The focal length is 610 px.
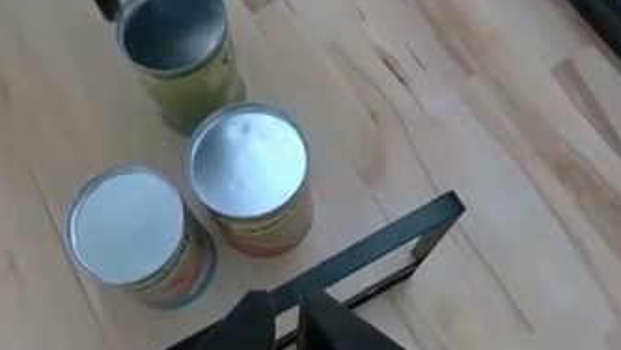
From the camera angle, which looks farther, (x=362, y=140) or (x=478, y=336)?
(x=362, y=140)

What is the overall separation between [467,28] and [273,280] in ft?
0.859

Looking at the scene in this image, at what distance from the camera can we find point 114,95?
46.4 centimetres

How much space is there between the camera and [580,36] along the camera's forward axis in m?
0.507

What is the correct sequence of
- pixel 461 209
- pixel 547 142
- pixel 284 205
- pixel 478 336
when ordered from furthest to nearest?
pixel 547 142 > pixel 478 336 > pixel 284 205 > pixel 461 209

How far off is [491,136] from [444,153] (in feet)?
0.121

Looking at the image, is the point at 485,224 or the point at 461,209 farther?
the point at 485,224

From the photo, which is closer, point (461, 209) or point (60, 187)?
point (461, 209)

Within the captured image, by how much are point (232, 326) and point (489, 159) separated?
415 mm

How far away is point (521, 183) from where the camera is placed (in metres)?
0.468

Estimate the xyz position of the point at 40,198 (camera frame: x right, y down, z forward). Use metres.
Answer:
(-0.224, 0.019, 0.477)

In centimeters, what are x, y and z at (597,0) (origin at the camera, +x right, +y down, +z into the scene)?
(21.7, -13.2, 50.4)

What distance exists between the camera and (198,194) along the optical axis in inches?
12.81

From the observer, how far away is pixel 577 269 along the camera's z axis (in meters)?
0.445

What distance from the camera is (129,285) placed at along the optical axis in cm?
31.7

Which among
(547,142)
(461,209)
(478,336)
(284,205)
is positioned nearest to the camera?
(461,209)

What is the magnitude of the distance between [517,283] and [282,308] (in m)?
0.233

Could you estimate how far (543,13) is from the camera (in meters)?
0.515

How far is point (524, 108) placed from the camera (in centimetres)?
48.8

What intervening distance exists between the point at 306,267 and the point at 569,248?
18.9 cm

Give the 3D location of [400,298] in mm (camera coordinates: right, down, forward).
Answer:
(63, 89, 442)

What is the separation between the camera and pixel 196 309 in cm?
41.2

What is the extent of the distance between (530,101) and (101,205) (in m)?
0.333
